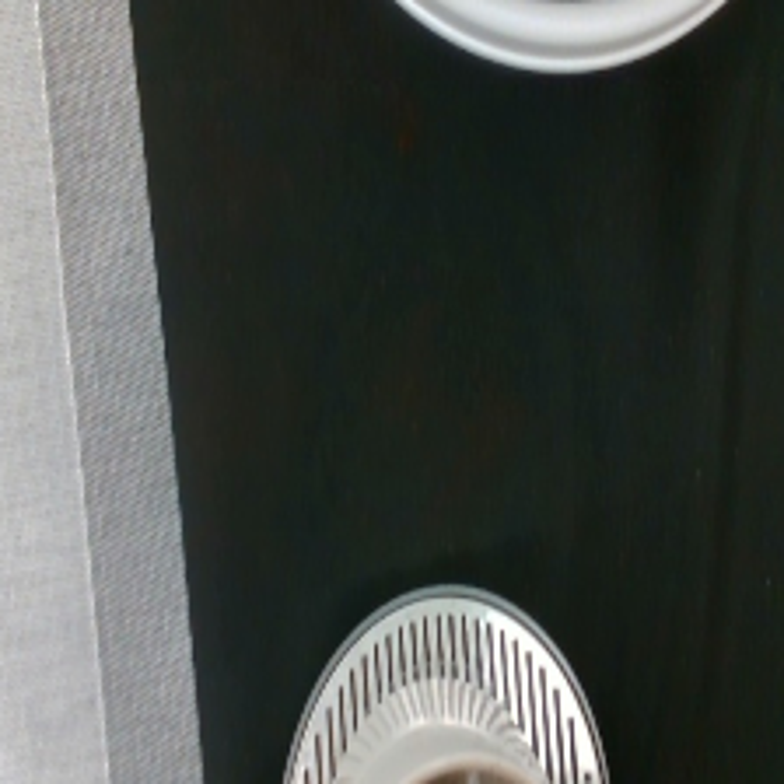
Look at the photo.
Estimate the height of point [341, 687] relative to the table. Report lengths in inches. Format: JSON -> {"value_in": 0.9}
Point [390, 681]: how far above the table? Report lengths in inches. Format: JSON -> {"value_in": 0.9}
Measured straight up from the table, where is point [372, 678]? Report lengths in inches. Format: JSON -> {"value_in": 0.9}
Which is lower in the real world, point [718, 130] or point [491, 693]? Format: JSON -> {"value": "point [718, 130]"}
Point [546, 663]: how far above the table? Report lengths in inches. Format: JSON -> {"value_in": 0.9}
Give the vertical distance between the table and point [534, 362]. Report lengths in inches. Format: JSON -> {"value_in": 0.0}
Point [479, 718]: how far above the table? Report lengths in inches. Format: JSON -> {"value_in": 1.6}
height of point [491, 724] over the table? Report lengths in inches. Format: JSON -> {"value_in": 1.6}
